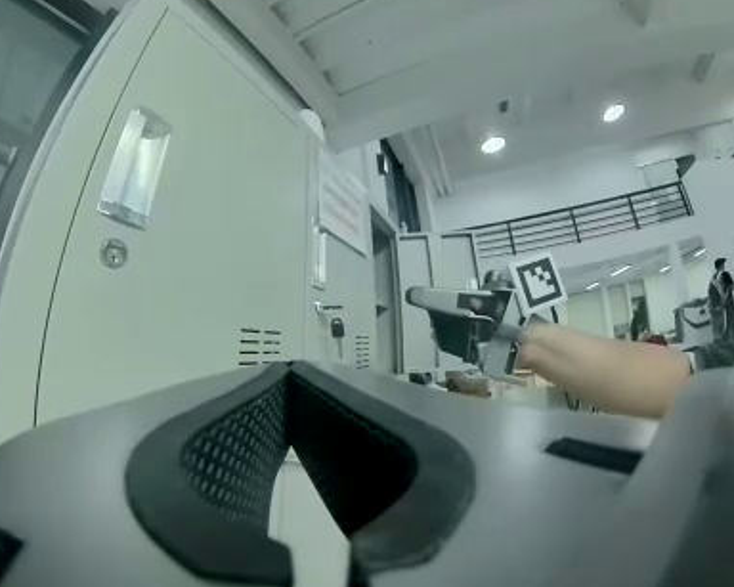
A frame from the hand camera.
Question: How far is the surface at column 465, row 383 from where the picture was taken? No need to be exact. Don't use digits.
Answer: Five hundred eleven centimetres

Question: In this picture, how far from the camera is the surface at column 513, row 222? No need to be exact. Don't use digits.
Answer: Six hundred thirty-two centimetres

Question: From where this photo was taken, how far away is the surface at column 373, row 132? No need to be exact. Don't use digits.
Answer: One hundred fifty-six centimetres

